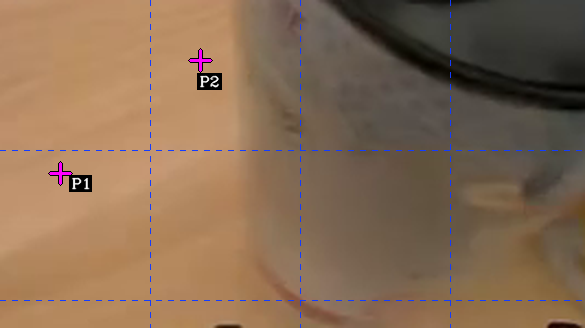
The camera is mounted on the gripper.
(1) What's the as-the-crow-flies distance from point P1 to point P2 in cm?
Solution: 5.7
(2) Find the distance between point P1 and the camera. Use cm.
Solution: 21.9
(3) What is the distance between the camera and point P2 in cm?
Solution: 23.6
